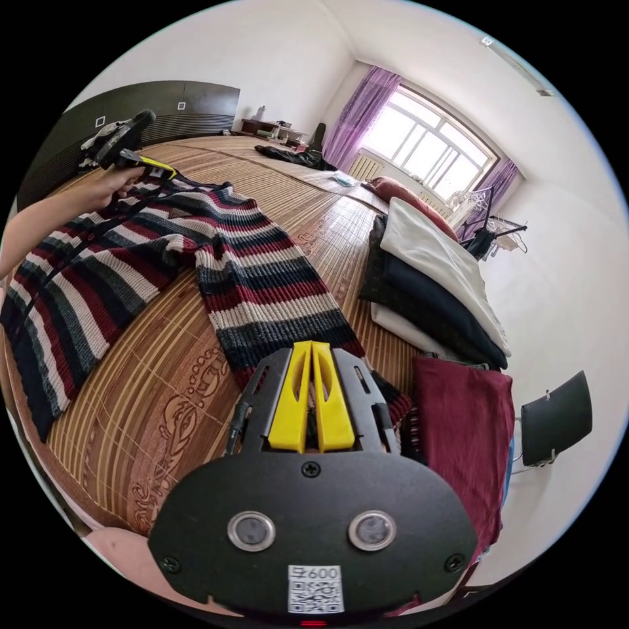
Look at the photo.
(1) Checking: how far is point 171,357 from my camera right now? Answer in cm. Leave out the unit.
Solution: 17.5
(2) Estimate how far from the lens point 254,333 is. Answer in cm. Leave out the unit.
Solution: 21.1
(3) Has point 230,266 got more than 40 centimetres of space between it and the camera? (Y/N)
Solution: N
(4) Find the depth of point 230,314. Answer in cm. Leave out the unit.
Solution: 21.7
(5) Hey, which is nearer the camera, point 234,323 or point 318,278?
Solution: point 234,323
